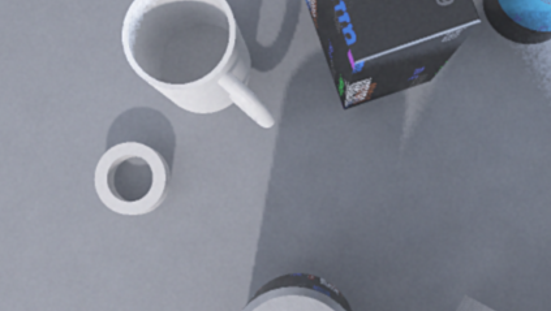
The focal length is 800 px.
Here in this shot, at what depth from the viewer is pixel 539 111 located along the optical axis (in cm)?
54.1

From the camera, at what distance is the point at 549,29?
500 mm

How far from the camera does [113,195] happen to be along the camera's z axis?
1.751ft

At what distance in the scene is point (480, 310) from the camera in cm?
47.6

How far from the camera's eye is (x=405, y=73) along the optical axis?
46.8 centimetres

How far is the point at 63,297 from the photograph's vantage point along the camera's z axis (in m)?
0.549

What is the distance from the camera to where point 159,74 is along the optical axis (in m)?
0.540
